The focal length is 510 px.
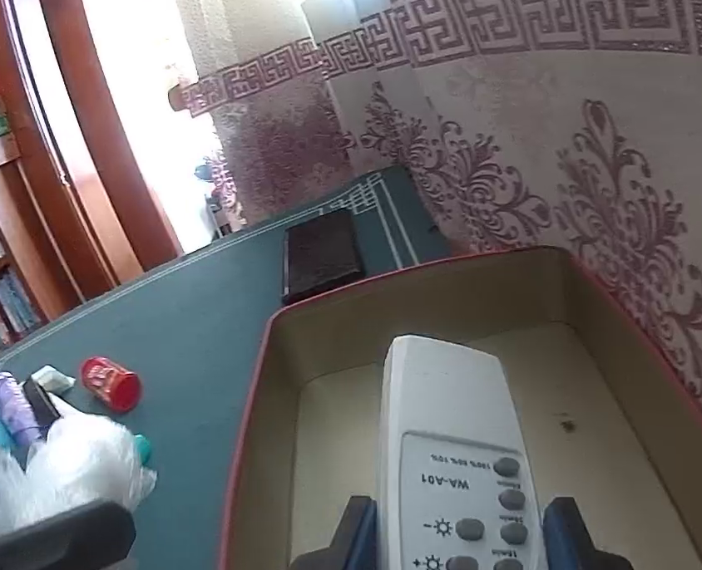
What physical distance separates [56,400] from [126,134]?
2.368 meters

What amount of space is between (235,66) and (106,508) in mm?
620

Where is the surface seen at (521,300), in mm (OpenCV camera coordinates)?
(103, 8, 302)

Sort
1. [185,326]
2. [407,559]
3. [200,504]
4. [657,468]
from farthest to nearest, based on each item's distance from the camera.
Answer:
[185,326] → [200,504] → [657,468] → [407,559]

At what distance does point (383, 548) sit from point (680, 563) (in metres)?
0.143

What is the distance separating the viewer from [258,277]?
0.528 metres

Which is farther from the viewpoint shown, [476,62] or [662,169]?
[476,62]

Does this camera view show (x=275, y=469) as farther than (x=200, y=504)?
No

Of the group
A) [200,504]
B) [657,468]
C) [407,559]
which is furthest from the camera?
[200,504]

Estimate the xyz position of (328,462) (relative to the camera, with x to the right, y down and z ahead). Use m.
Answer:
(-0.014, 0.095, 0.266)

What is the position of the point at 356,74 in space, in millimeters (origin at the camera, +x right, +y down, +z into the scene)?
(-4, -253, 582)

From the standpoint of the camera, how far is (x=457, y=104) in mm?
286

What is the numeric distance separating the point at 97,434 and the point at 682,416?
21.5 centimetres

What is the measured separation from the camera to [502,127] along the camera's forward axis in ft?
0.876

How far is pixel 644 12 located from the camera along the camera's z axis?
0.392ft

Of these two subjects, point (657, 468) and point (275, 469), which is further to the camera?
point (275, 469)

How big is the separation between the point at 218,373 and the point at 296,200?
35.3cm

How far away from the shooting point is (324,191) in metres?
0.705

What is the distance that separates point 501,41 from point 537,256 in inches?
5.01

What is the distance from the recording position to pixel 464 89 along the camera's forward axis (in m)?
0.274

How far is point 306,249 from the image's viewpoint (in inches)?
20.50

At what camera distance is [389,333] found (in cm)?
31.8

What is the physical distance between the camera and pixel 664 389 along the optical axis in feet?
0.582
